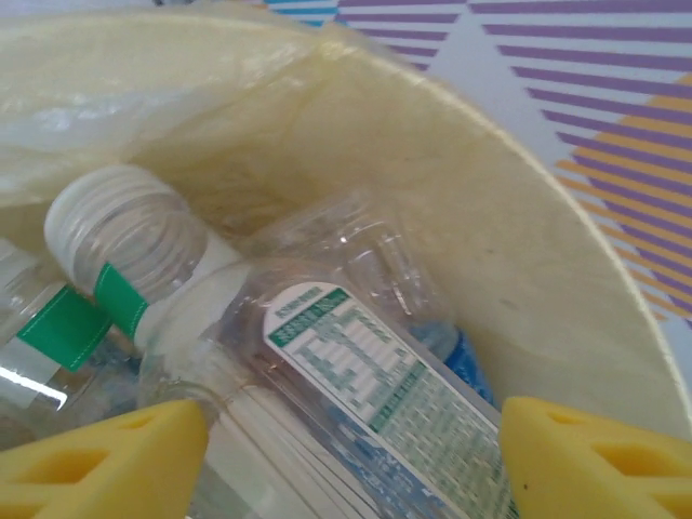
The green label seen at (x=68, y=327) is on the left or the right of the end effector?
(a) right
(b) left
b
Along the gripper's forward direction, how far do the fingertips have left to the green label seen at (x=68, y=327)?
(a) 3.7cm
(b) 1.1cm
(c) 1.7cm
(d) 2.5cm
a
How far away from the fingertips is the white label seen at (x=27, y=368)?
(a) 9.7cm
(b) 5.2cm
a
